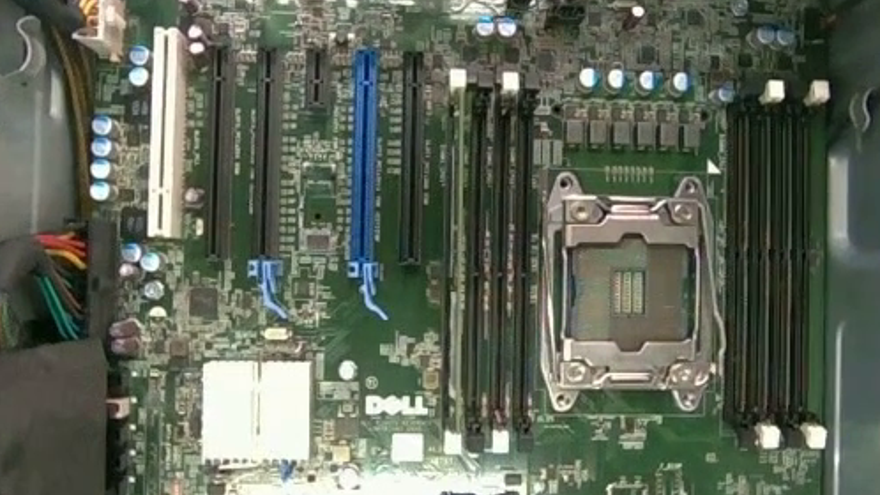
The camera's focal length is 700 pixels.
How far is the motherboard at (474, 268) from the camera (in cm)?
30.6
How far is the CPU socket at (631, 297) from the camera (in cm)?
30.7
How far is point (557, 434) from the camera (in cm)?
30.7
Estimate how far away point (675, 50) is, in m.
0.31
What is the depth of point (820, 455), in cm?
31.4
